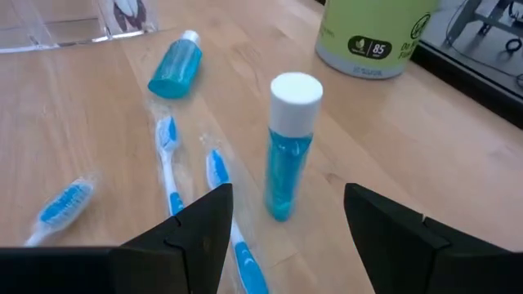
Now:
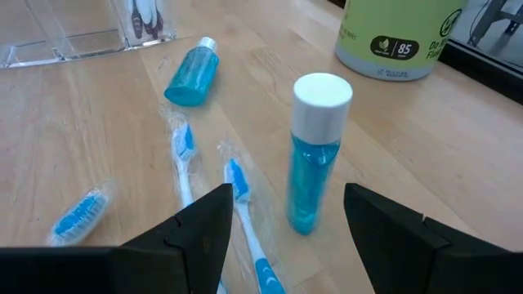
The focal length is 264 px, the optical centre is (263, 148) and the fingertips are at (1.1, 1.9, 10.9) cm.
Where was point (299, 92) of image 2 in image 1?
[275, 90]
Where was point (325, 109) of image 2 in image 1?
[298, 105]
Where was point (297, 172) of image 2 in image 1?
[273, 163]
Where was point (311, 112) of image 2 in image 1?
[286, 108]
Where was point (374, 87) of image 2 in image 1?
[350, 84]
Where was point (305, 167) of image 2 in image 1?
[281, 158]
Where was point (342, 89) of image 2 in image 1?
[314, 88]
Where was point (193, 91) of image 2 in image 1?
[176, 84]
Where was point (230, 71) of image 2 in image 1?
[213, 64]
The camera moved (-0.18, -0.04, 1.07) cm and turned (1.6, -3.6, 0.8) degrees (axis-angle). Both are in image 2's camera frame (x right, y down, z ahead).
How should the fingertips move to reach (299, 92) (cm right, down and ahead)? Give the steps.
Same point in image 1: (275, 90)
Lens distortion: small
Corrected for the turn = (275, 90) rotated by (-1.6, 3.6, -0.8) degrees = (291, 97)
Parallax in x = 291 - 299 = -8 px, too small to triangulate
Estimated depth ≈ 9.8 cm
Right of the camera = (x - centre x) × depth / focal length = (299 - 263) × 9.8 / 264 = 1.3 cm
Down from the camera = (y - centre y) × depth / focal length = (92 - 148) × 9.8 / 264 = -2.1 cm
From the fingertips = (right, down, depth) - fingertips = (1.3, -2.1, 9.8) - (1.1, 1.9, 10.9) = (0.2, -4.0, -1.1) cm
Would closing now pinch that exact spot? no
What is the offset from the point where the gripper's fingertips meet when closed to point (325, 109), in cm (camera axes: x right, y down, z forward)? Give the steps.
Same point in image 1: (298, 105)
Lens distortion: small
Corrected for the turn = (298, 105) rotated by (-1.6, 3.6, -0.8) degrees = (314, 112)
Parallax in x = 314 - 325 = -11 px
Pixels from centre = 314 - 263 = 51 px
Depth = (focal length × move right - pixels from centre × move ahead) / parallax = (264 × (-0.18) - 51 × 1.07) / (-11) = (-47.52 - 54.57) / (-11) = -102.09 / (-11) = 9.3 cm
Right of the camera = (x - centre x) × depth / focal length = (325 - 263) × 9.3 / 264 = 2.2 cm
Down from the camera = (y - centre y) × depth / focal length = (109 - 148) × 9.3 / 264 = -1.4 cm
From the fingertips = (right, down, depth) - fingertips = (2.2, -1.4, 9.3) - (1.1, 1.9, 10.9) = (1.1, -3.3, -1.6) cm
Would closing now pinch that exact spot? no
